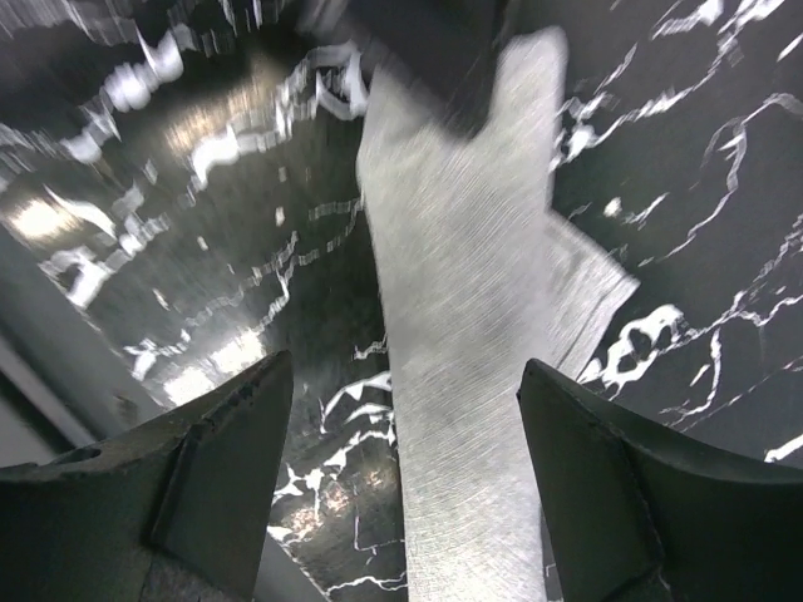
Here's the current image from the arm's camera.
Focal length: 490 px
Measured sideways from the fingers, the position of the cloth at [492, 285] is 0.036 m right.
Counting only the direction the gripper points, the cloth at [492, 285] is ahead of the jaw tips by 0.050 m.
